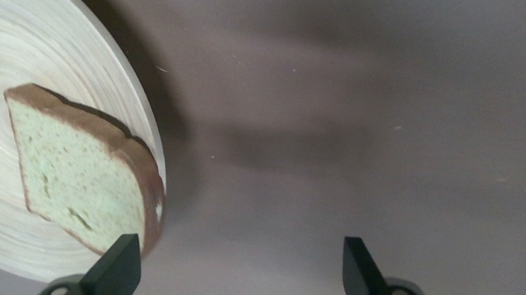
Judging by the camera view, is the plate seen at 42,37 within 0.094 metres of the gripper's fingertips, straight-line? no
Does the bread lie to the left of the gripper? yes
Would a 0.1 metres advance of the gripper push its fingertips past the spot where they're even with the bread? yes
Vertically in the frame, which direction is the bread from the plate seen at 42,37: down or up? down
